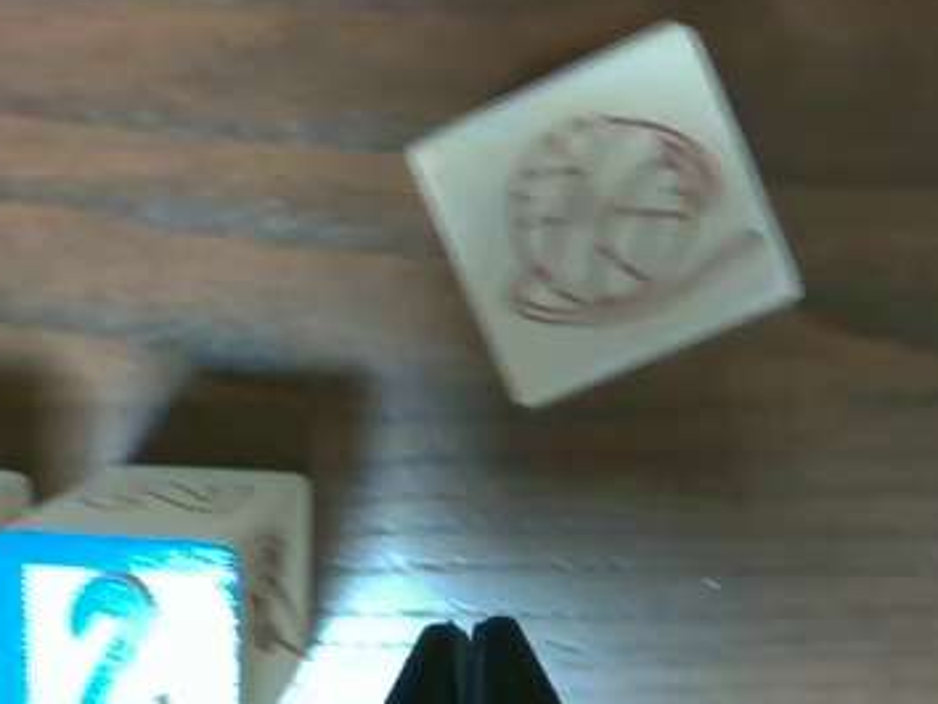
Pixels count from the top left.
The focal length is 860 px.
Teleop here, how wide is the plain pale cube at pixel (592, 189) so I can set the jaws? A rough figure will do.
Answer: About 31 millimeters, judging by the image.
